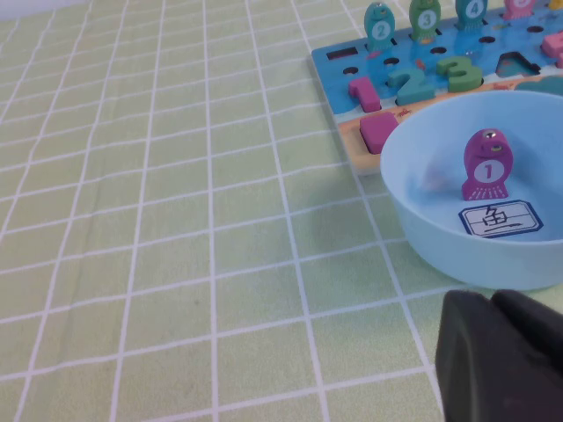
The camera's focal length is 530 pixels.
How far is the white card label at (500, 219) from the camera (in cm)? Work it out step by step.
Actual span ≈ 3.8 cm
Endpoints: (463, 226), (535, 214)
Apparent span = √((535 - 463)² + (226 - 214)²) = 73 px
Distance = focal length · actual span / apparent span = 530 · 3.8 / 73 = 27.6 cm
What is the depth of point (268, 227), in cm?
32.2
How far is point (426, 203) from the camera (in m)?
0.31
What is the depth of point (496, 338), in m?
0.09
